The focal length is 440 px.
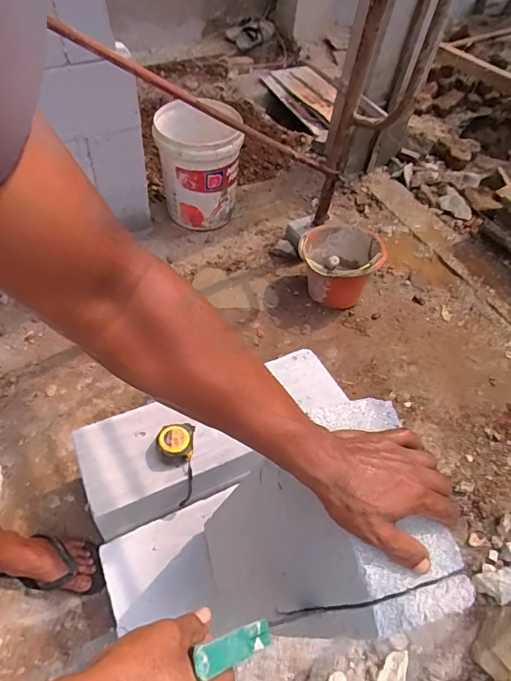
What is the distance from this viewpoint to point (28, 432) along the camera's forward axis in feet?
4.010

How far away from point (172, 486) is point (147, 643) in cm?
60.6

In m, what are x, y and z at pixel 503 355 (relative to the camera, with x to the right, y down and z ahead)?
(0.887, 0.053, 1.589)

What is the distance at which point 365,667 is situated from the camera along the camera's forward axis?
0.911 m

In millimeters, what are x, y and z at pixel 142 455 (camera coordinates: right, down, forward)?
(-239, 243, 937)

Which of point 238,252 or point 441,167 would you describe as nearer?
point 238,252

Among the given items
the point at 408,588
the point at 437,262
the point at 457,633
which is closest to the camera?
the point at 408,588

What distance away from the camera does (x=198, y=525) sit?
3.184ft

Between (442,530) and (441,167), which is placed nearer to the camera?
(442,530)

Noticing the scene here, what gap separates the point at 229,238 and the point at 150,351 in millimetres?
1620

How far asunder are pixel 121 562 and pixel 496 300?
1611 millimetres

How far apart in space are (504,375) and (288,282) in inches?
32.68

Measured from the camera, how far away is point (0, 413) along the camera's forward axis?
1265 millimetres

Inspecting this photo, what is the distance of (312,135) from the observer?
8.445ft

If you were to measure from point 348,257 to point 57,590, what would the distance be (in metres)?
1.331

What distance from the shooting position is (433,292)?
176.0 cm

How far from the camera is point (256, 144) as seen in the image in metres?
2.277

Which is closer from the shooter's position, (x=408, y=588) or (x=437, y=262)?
(x=408, y=588)

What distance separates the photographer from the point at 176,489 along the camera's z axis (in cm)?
91.7

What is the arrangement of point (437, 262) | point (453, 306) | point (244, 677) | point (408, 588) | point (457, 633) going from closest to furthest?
1. point (408, 588)
2. point (244, 677)
3. point (457, 633)
4. point (453, 306)
5. point (437, 262)

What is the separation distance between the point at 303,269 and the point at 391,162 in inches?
37.13

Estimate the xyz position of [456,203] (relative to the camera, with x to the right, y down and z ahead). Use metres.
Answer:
(0.927, -0.633, 2.046)

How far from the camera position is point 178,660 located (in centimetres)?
31.5
